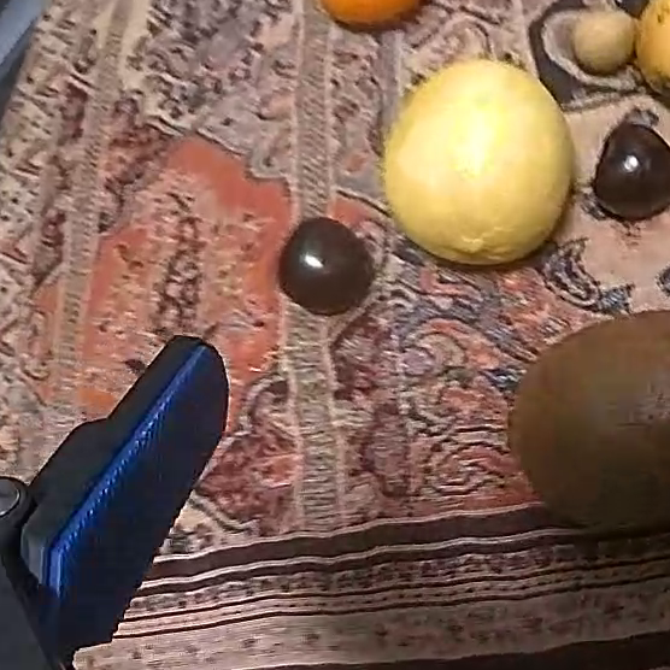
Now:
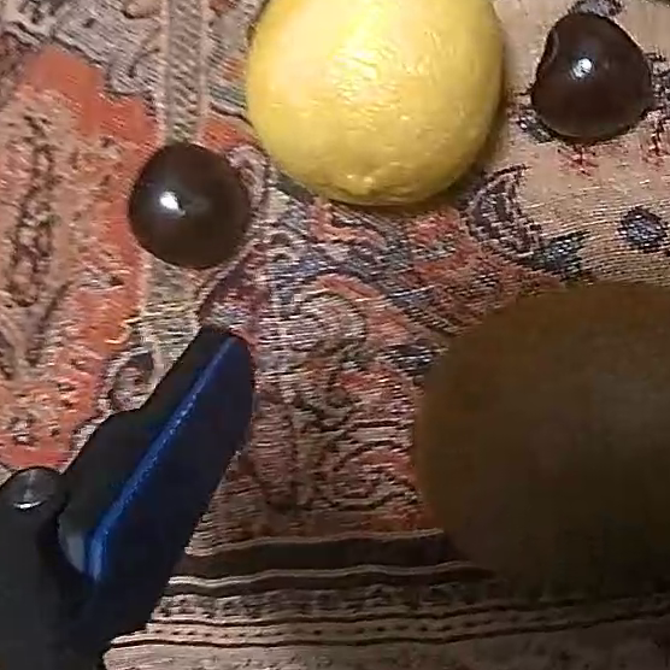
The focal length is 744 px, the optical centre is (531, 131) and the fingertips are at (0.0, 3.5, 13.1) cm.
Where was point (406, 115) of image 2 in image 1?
[505, 194]
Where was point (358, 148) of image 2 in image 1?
[471, 219]
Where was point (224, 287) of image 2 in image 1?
[352, 328]
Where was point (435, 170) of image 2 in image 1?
[524, 235]
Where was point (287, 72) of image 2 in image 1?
[419, 165]
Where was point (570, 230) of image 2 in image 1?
[621, 284]
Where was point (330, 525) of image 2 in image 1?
[434, 507]
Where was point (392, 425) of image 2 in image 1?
[485, 430]
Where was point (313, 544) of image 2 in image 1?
[420, 523]
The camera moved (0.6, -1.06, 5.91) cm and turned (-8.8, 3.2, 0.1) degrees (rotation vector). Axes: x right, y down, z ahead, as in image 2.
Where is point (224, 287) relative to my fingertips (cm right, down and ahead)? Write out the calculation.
Same point in image 1: (352, 328)
Lens distortion: too large to triangulate
Depth by eye: about 16.6 cm
Right of the camera: about -7.4 cm
Down from the camera: about 3.8 cm
From the fingertips = (right, down, depth) - fingertips = (-7.4, 3.8, 16.6) - (0.0, 3.5, 13.1) = (-7.4, 0.3, 3.5) cm
Between the fingers? no
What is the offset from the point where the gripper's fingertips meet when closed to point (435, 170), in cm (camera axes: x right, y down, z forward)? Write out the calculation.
Same point in image 1: (524, 235)
Lens distortion: small
Without the rotation = (524, 235) rotated by (8.8, -3.2, -0.1) degrees = (483, 120)
Shift in y = 120 - 170 = -50 px
Pixels from centre = 120 - 131 = -11 px
Depth = (focal length * move down - pixels from centre * move ahead) / shift = (744 * (-1.06) - (-11) * 5.91) / (-50) = (-788.64 - (-65.01)) / (-50) = -723.63 / (-50) = 14.5 cm
Right of the camera = (x - centre x) * depth / focal length = (435 - 531) * 14.5 / 744 = -1.9 cm
Down from the camera = (y - centre y) * depth / focal length = (170 - 131) * 14.5 / 744 = 0.8 cm
From the fingertips = (right, down, depth) - fingertips = (-1.9, 0.8, 14.5) - (0.0, 3.5, 13.1) = (-1.9, -2.7, 1.4) cm
Between the fingers? no
